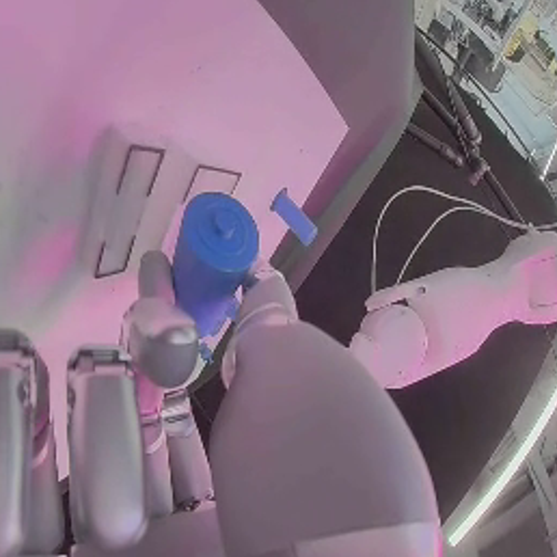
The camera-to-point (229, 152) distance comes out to 0.170 metres.
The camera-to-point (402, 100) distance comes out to 0.471 metres.
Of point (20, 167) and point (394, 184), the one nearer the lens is point (20, 167).
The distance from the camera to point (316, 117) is 0.241 metres.
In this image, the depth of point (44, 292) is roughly 0.104 metres.
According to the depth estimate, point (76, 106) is 0.078 metres from the camera.
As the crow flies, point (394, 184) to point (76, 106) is 0.743 metres.
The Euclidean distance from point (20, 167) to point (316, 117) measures 0.221 metres.
